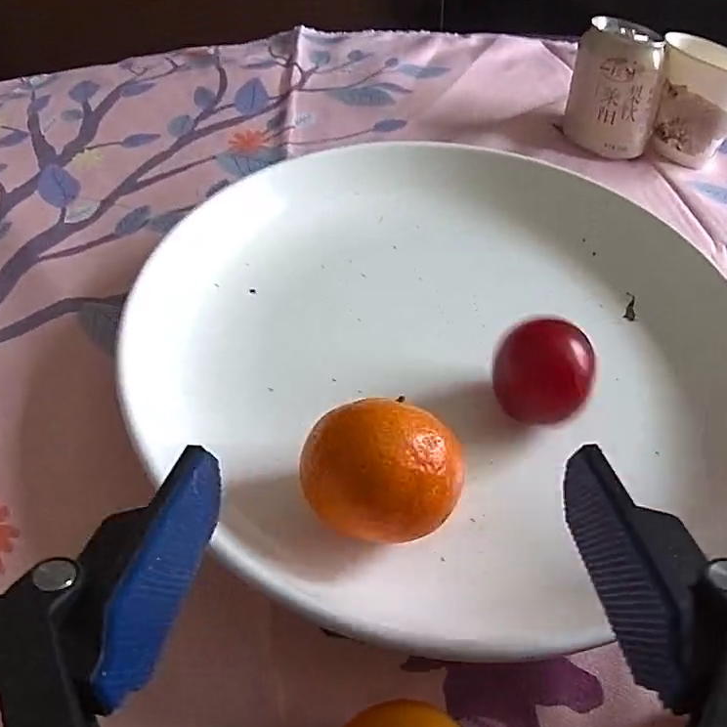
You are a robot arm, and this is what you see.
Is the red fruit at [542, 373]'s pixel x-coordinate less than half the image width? No.
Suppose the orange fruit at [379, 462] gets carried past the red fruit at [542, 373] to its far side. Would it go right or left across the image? Right.
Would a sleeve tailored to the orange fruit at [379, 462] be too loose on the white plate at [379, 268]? No.
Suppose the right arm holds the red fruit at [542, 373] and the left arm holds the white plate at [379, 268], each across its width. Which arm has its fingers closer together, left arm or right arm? Right arm.
